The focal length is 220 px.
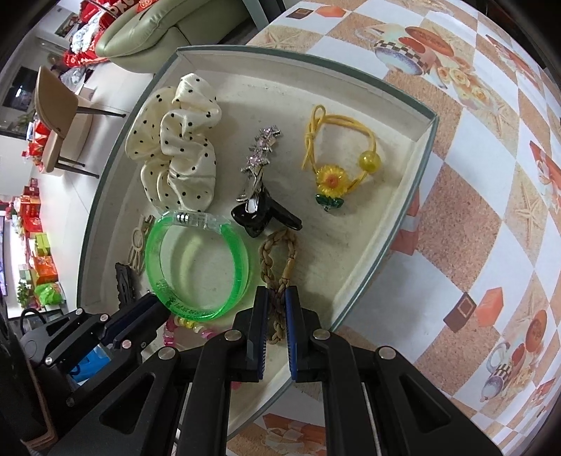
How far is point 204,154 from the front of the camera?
0.120 metres

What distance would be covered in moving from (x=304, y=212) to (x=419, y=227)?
74mm

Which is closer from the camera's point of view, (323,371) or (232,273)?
(323,371)

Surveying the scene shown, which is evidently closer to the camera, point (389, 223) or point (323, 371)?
point (323, 371)

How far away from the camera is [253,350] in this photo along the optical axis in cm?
7.1

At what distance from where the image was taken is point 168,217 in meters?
0.131

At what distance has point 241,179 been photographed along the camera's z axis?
0.447 feet

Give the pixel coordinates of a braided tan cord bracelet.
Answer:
[276, 252]

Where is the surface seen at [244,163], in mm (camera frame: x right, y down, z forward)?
(-20, -50, 136)

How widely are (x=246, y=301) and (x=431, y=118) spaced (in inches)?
6.16

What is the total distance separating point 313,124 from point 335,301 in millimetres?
108

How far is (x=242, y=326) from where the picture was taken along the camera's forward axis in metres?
0.088

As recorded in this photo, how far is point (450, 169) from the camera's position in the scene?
10.3 centimetres

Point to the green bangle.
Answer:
(196,267)

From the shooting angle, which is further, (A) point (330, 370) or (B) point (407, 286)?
(B) point (407, 286)

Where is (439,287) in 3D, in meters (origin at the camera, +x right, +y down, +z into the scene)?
(0.105, 0.031, 0.106)

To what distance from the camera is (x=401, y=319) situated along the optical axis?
11.4cm

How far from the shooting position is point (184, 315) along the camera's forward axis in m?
0.134

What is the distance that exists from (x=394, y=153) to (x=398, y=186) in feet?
0.073
